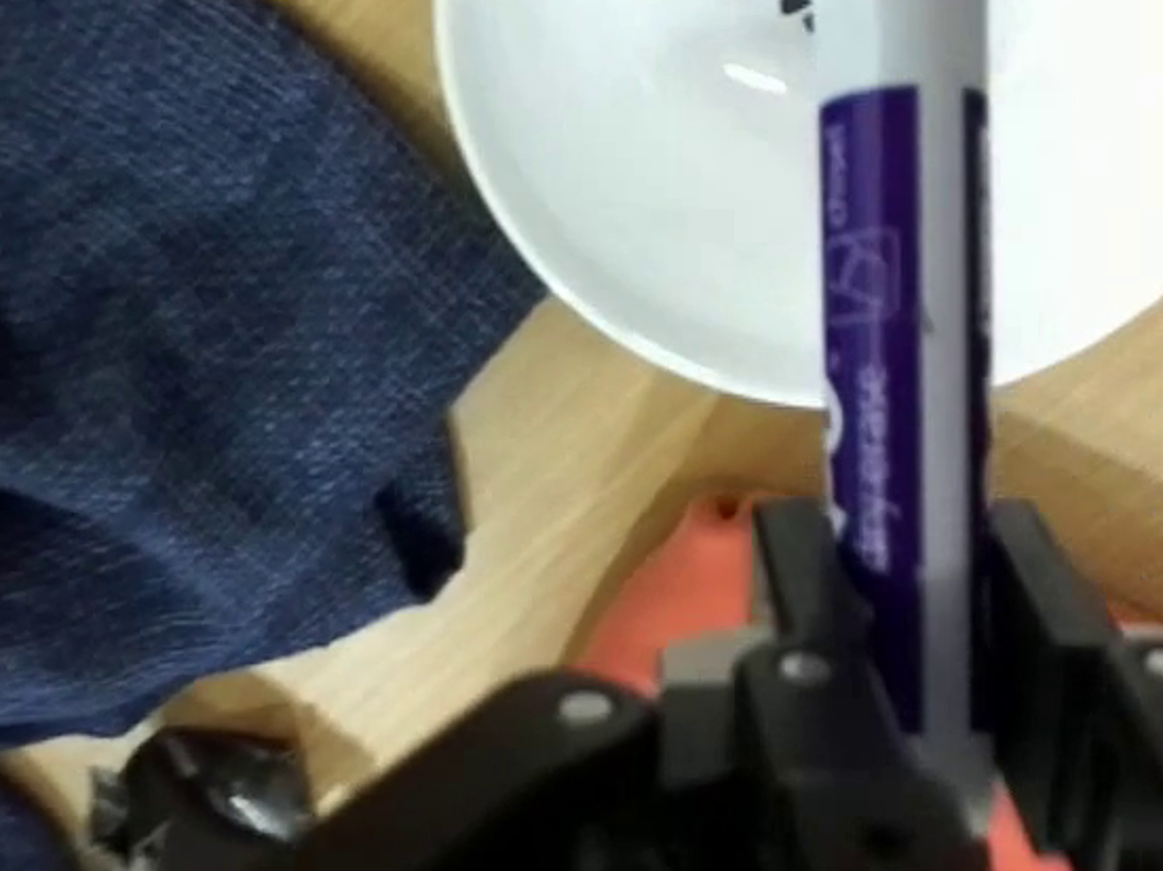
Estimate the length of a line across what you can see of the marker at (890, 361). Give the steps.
Real size ≈ 1.6 cm
Opposite edges: (823, 362), (988, 361)
Size in the image = √((988 - 823)² + (362 - 361)²) = 165 px
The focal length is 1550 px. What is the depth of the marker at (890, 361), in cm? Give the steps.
Depth = focal length × real size / size in the image = 1550 × 1.6 / 165 = 15.0 cm
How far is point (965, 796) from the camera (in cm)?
15.1
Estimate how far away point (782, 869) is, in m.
0.10
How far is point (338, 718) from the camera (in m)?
0.43
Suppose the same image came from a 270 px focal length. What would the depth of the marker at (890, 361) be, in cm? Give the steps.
Depth = focal length × real size / size in the image = 270 × 1.6 / 165 = 2.6 cm
